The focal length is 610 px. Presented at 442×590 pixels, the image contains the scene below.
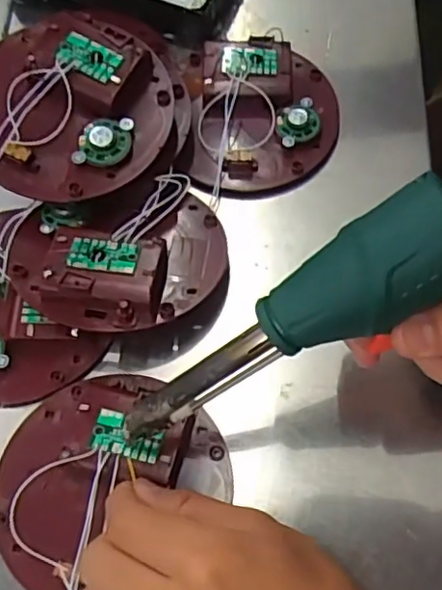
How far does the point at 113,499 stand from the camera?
0.27 metres

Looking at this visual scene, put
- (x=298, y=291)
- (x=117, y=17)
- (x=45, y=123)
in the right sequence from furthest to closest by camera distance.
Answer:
(x=117, y=17), (x=45, y=123), (x=298, y=291)

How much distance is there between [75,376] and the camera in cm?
34.9

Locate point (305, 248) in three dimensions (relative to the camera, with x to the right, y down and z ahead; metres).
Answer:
(0.054, -0.028, 0.382)

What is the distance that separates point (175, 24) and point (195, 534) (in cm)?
36.1

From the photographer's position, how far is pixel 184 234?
1.229 feet

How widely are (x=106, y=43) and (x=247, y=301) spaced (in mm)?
171

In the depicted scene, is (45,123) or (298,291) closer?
(298,291)

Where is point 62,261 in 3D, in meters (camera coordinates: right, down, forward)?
(-0.083, -0.016, 0.334)

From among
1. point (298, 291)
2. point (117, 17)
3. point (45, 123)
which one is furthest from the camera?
point (117, 17)

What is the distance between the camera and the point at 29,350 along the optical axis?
35.7 cm

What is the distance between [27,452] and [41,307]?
0.08 m

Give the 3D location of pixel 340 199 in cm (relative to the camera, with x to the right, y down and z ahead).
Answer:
(7.9, -6.1, 39.9)

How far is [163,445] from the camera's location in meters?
0.31

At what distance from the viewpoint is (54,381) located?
1.137 ft

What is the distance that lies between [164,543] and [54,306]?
5.69 inches

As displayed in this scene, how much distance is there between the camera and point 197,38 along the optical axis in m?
0.46

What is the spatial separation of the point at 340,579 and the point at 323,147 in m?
0.27

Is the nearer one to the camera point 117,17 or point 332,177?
point 332,177

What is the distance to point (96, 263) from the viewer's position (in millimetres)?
331

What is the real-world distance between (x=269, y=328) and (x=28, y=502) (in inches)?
6.73

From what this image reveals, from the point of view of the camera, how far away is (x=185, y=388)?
0.27m
